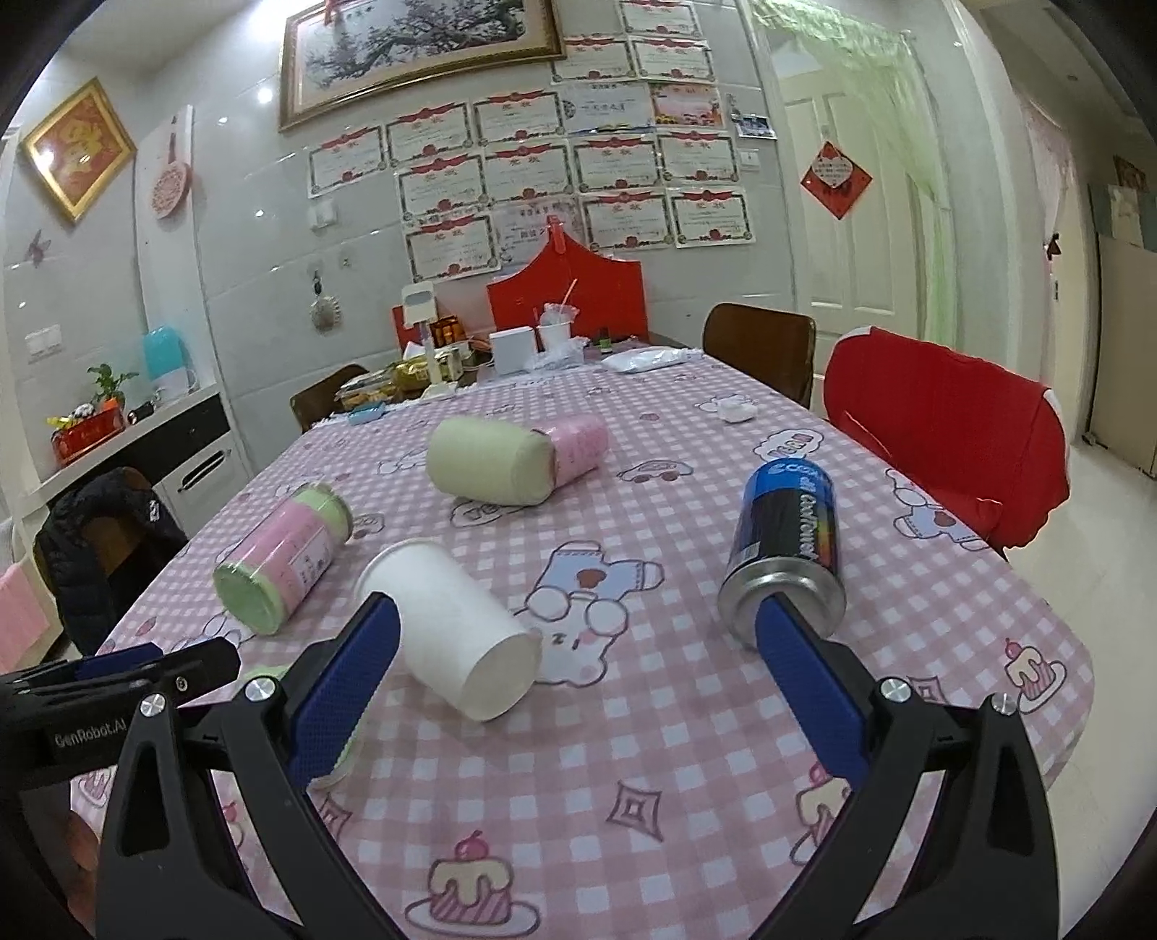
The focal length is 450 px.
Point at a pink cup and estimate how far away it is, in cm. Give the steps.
Location: (580, 439)
Opposite edges: (566, 416), (586, 471)
Apparent size = √((586 − 566)² + (471 − 416)²) = 59 px
True size ≈ 5.3 cm
Distance = focal length × true size / apparent size = 450 × 5.3 / 59 = 40.4 cm
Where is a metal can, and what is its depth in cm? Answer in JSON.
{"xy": [785, 549], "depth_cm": 18.5}
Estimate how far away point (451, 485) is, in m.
0.390
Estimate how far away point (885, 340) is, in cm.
51.4
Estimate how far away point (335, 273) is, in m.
1.148
